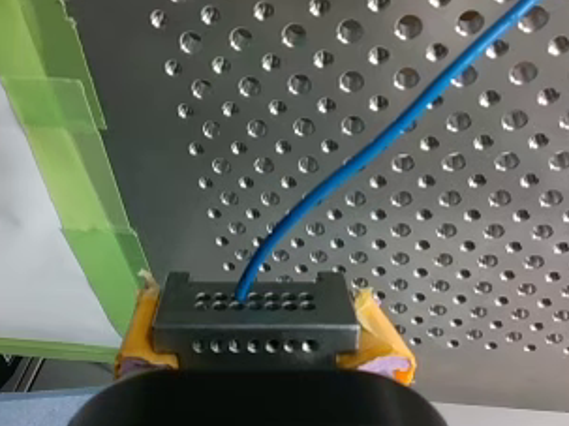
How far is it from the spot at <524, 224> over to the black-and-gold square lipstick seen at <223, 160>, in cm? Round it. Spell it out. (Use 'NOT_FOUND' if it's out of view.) NOT_FOUND
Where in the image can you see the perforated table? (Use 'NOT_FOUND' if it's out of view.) <502, 271>
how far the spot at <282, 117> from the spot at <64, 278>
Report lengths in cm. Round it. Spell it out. Nineteen centimetres.
